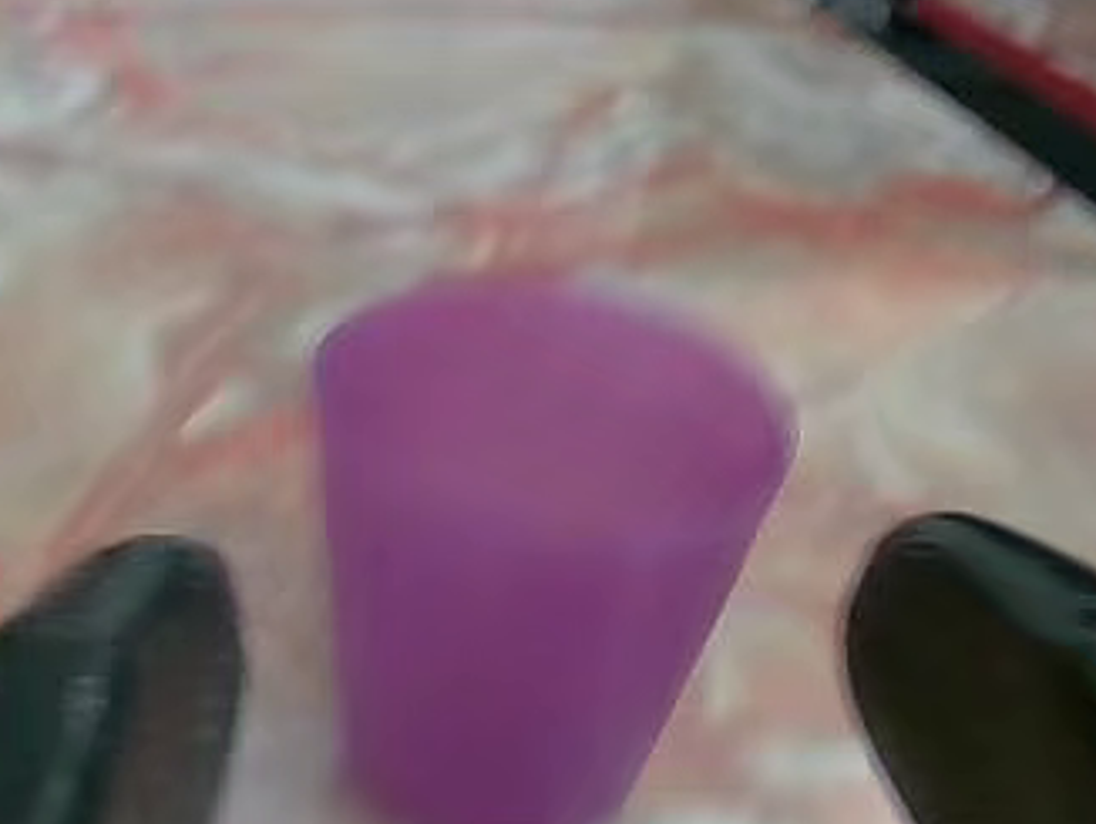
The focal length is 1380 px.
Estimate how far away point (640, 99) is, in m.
0.575
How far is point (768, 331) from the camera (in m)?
0.404
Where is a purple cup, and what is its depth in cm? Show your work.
Pixel: (512, 644)
Endpoints: (334, 579), (746, 548)
Size in the image = √((746 - 334)² + (579 - 548)²) = 413 px
Actual size ≈ 6.0 cm
Depth = focal length · actual size / size in the image = 1380 · 6.0 / 413 = 20.0 cm
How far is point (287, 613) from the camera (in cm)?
27.8
